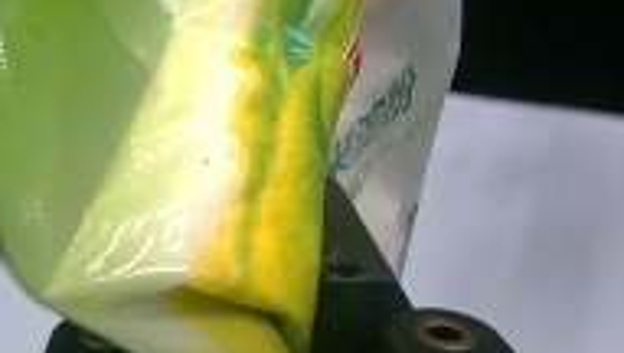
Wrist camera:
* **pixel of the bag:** (164, 135)
